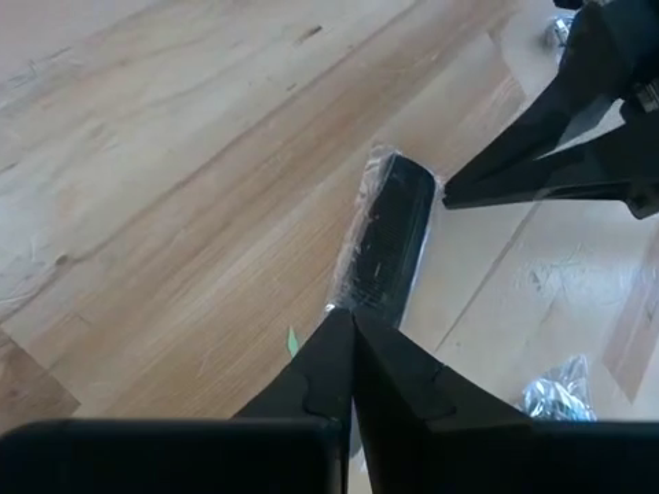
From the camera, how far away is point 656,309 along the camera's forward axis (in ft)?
0.961

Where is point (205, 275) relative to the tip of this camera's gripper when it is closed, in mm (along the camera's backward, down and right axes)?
(-40, -11, -49)

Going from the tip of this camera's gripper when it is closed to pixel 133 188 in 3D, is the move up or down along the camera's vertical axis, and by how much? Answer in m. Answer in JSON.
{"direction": "up", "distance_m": 0.039}

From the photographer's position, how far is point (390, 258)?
188 millimetres

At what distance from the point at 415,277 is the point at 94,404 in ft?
0.428

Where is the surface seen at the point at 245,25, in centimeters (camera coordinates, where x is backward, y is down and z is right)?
(-17.3, -8.7, -3.3)

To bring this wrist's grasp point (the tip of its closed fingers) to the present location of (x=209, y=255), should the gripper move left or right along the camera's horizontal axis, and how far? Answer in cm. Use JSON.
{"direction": "left", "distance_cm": 4.8}

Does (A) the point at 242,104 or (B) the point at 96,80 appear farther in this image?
(A) the point at 242,104

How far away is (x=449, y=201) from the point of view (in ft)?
0.595

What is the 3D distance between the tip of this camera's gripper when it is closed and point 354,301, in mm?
68

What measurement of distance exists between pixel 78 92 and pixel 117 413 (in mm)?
100

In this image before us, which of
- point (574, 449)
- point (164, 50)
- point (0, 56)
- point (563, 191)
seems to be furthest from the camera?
point (563, 191)

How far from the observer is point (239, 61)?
169mm

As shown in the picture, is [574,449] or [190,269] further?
[190,269]

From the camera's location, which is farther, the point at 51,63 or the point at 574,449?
the point at 51,63

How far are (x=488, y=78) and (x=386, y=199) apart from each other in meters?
0.106

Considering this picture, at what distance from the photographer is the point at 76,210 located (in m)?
0.132

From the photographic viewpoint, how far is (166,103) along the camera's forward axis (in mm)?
152

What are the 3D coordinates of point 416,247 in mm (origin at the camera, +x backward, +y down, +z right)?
(-196, 0, 38)

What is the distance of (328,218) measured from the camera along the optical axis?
17.8cm

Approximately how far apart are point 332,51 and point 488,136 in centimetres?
9.6

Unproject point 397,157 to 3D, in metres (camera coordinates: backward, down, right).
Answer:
(-0.200, -0.040, 0.030)

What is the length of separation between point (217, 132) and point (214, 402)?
9.4cm

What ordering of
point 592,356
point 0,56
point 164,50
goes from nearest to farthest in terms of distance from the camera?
1. point 0,56
2. point 164,50
3. point 592,356

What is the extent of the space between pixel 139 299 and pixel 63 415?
0.125 ft

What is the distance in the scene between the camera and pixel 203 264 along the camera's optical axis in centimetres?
15.0

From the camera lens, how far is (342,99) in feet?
0.626
